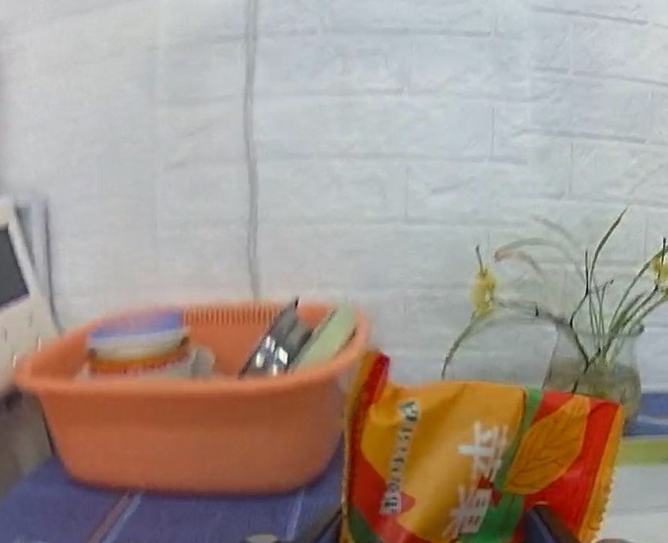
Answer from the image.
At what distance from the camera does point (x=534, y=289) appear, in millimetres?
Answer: 664
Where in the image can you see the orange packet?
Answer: (x=474, y=481)
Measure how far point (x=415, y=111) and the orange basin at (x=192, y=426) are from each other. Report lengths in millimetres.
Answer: 417
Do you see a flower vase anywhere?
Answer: yes
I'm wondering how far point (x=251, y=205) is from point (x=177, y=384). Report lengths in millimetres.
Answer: 306
